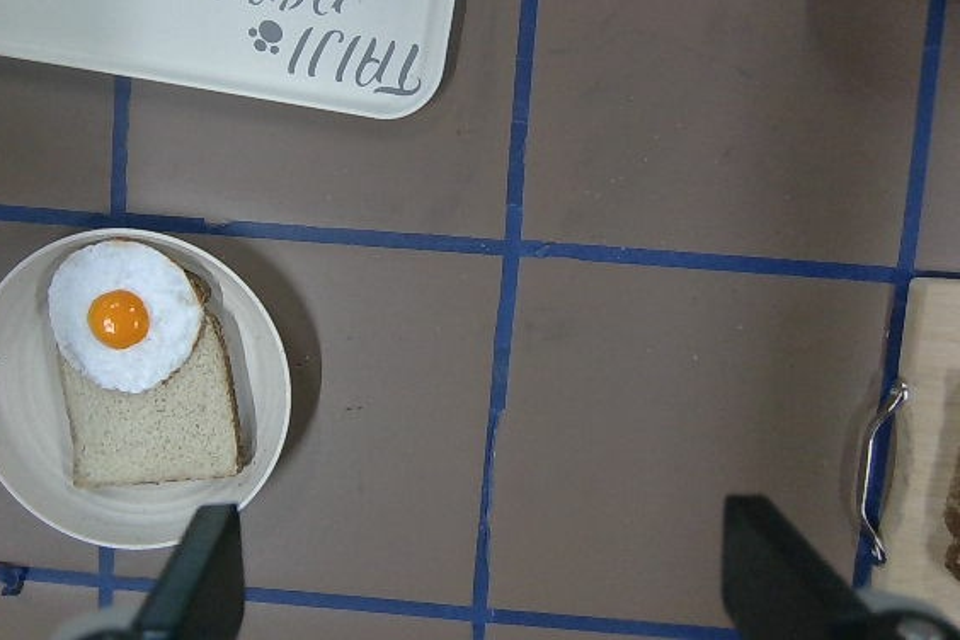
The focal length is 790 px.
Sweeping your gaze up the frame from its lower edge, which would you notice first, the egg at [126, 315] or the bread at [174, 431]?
the bread
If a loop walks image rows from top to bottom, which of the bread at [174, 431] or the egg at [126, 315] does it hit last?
the bread
